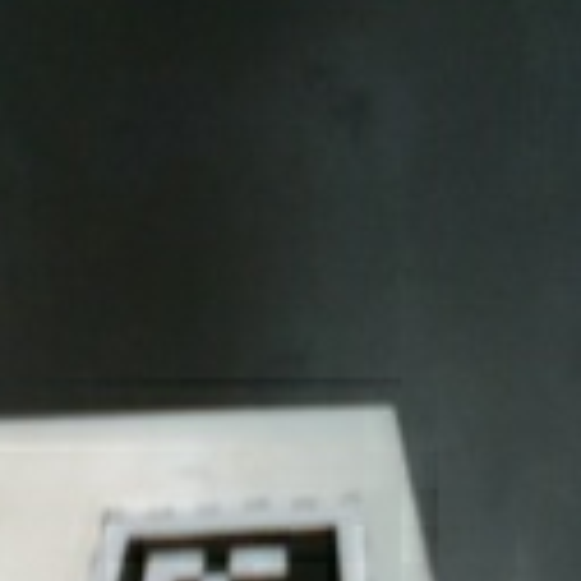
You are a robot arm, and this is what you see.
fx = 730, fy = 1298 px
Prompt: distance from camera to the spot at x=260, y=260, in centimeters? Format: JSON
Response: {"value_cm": 14.5}

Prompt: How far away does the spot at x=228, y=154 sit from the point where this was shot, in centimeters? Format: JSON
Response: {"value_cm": 14.2}

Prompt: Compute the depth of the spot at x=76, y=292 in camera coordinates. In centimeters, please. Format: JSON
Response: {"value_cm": 14.3}

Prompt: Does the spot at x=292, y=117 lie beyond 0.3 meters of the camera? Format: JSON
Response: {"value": false}

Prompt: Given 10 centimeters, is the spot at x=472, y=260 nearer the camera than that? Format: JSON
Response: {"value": false}

